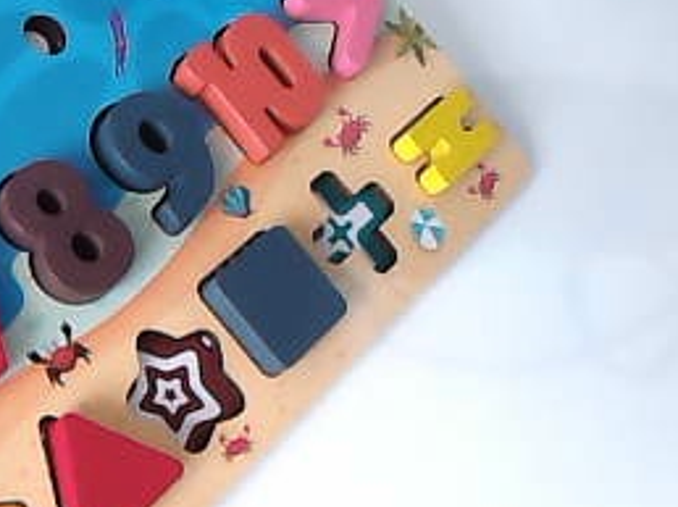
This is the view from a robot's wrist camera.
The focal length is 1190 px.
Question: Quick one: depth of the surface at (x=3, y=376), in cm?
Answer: It's roughly 30.1cm from the lens.

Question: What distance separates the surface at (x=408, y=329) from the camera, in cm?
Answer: Around 37.9cm.

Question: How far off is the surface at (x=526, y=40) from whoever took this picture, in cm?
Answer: About 48.1cm.

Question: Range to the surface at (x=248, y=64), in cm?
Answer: That's 37.8cm.

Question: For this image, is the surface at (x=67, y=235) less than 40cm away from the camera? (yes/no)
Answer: Yes

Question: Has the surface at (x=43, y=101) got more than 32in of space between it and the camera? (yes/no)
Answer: No

